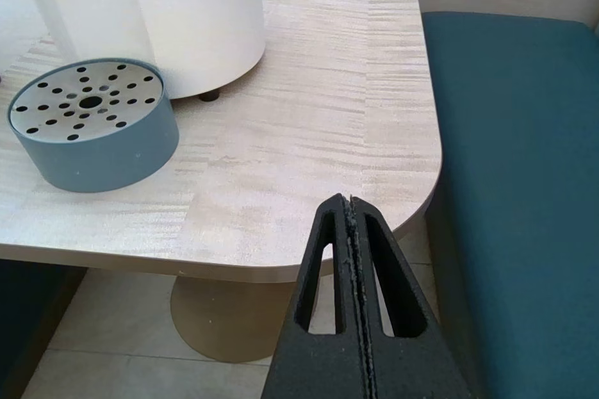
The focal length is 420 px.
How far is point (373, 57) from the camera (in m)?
0.47
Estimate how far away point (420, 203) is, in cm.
32.7
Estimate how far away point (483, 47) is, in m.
1.11
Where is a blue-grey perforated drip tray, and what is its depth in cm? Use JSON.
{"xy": [91, 120], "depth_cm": 31.9}
